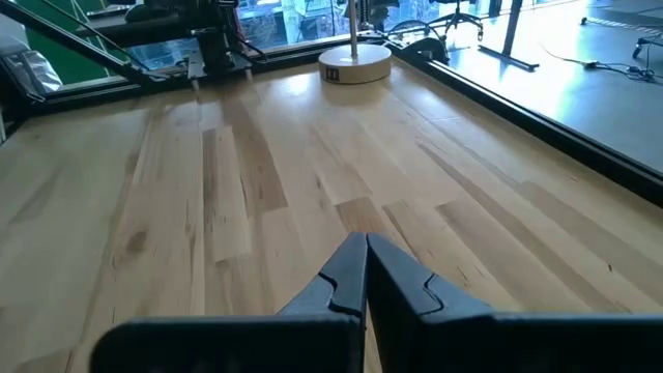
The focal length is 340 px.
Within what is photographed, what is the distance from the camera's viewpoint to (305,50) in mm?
762

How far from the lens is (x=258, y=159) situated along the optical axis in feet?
1.425

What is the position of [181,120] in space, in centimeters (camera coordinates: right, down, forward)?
(-25.7, -11.1, 55.2)

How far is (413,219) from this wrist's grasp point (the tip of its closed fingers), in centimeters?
22.4

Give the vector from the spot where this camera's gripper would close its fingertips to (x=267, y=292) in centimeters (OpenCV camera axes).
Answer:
(-6.7, 6.7, 16.2)

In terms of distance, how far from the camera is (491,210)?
12.72 inches

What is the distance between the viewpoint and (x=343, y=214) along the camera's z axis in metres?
0.336

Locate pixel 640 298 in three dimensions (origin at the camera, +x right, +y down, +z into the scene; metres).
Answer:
(0.219, 0.080, 0.239)

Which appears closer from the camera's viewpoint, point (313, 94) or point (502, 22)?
point (313, 94)

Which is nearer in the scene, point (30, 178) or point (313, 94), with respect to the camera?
point (30, 178)

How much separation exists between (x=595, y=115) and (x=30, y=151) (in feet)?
9.087

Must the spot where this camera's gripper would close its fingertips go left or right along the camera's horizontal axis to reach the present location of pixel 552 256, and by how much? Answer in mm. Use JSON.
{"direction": "right", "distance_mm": 168}

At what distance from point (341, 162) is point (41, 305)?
1.037 ft

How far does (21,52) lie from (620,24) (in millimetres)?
4860

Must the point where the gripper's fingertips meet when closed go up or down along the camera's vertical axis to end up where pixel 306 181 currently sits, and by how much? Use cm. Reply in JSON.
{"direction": "up", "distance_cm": 2.5}

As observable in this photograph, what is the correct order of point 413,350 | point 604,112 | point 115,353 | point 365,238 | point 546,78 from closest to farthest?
point 115,353
point 413,350
point 365,238
point 604,112
point 546,78

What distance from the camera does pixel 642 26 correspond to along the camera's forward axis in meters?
3.280

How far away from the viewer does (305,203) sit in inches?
14.02

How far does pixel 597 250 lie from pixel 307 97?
0.456 m

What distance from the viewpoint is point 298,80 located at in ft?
2.133

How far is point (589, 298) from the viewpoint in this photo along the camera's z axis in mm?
242

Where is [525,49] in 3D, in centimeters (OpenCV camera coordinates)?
(183.6, -134.3, 322.6)

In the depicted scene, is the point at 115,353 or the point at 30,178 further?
the point at 30,178

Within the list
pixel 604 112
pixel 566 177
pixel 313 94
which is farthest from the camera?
pixel 604 112

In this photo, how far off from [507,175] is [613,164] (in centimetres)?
10.3

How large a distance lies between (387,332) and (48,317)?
12.63 inches

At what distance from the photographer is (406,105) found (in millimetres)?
525
